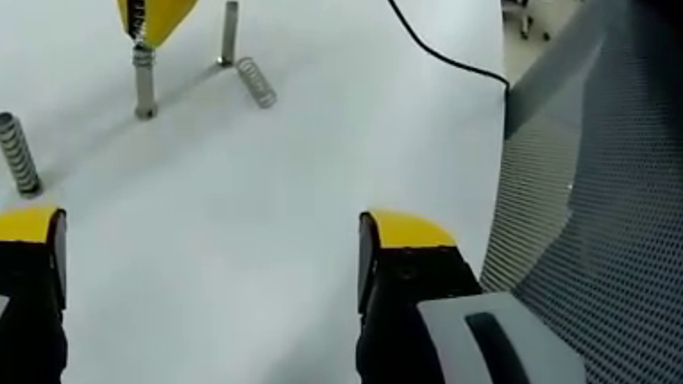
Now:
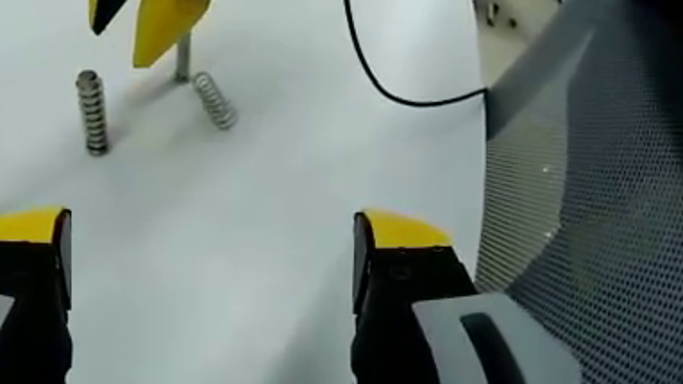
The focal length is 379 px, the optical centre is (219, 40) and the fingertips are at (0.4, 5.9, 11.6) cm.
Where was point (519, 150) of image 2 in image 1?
[534, 147]
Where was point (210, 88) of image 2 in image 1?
[252, 71]
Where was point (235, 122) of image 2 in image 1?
[275, 102]
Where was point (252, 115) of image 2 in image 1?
[291, 96]
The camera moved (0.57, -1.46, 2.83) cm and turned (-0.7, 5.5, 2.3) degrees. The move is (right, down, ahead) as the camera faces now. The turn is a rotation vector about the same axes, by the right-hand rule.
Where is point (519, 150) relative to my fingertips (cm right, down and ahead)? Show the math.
Match in image 1: (534, 147)
Lens distortion: too large to triangulate
Depth ≈ 22.5 cm
Right of the camera ≈ 24.2 cm
Down from the camera ≈ 8.9 cm
From the fingertips = (right, down, depth) - fingertips = (24.2, 8.9, 22.5) - (0.4, 5.9, 11.6) = (23.8, 3.0, 10.9) cm
Between the fingers? no
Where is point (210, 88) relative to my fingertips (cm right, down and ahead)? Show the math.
Match in image 1: (252, 71)
Lens distortion: small
Without the rotation = (252, 71) rotated by (0.7, -5.5, -2.3) degrees = (217, 66)
Shift in y = 66 - 88 = -22 px
Pixels from centre = 66 - 40 = 26 px
Depth = (focal length * move down - pixels from centre * move ahead) / shift = (379 * (-1.46) - 26 * 2.83) / (-22) = (-553.34 - 73.58) / (-22) = -626.92 / (-22) = 28.5 cm
Right of the camera = (x - centre x) * depth / focal length = (210 - 219) * 28.5 / 379 = -0.7 cm
Down from the camera = (y - centre y) * depth / focal length = (88 - 40) * 28.5 / 379 = 3.6 cm
From the fingertips = (right, down, depth) - fingertips = (-0.7, 3.6, 28.5) - (0.4, 5.9, 11.6) = (-1.1, -2.3, 16.9) cm
Between the fingers? no
